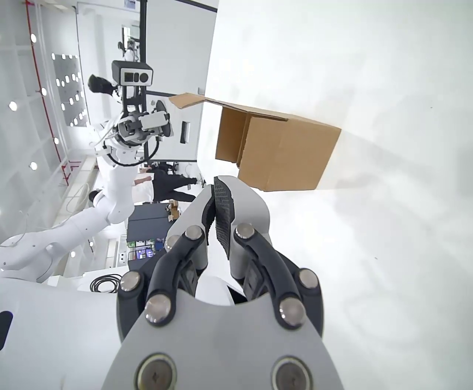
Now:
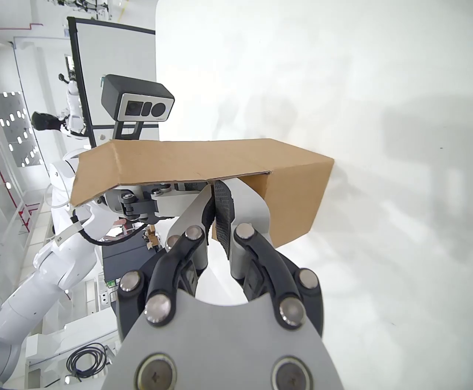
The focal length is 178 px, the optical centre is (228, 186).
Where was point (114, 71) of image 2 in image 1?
[172, 43]
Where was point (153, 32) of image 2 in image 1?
[215, 10]
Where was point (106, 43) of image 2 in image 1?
[171, 16]
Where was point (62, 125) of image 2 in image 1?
[114, 91]
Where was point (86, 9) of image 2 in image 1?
out of view
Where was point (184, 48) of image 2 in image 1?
[243, 25]
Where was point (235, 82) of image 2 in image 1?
[285, 57]
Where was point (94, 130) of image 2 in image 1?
[147, 95]
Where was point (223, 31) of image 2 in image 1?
[283, 11]
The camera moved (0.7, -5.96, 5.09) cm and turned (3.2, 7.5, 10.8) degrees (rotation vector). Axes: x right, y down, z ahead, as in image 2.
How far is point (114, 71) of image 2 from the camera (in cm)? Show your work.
In image 1: (172, 43)
Lens distortion: too large to triangulate
Depth ≈ 66.8 cm
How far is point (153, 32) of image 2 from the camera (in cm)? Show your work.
In image 1: (215, 10)
Lens distortion: too large to triangulate
Depth ≈ 66.5 cm
